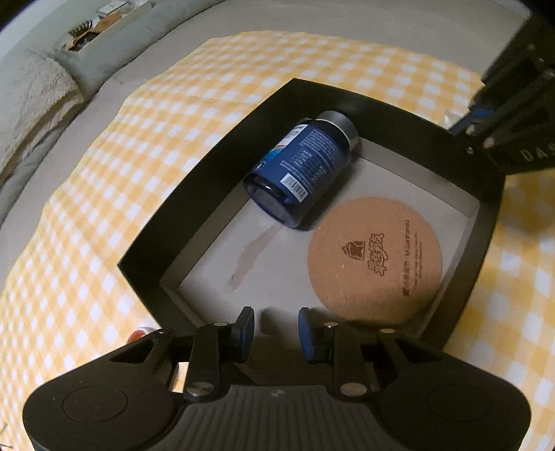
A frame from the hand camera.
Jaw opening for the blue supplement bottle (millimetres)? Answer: 48
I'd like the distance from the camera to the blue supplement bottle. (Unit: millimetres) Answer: 165
